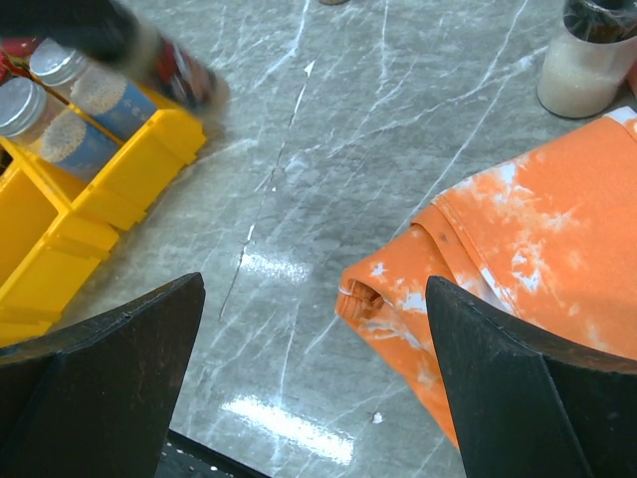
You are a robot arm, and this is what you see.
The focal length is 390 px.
- How far must the arm move sideways so the gripper is aligned with the small bottle seen at column 36, row 119?
- 266 mm to the left
- How far must the arm move sideways so the gripper is aligned with the orange cloth seen at column 535, row 233?
- 163 mm to the right
- How much reach is still needed along the approach axis to get level with the orange cloth seen at column 535, row 233?
- 110 mm
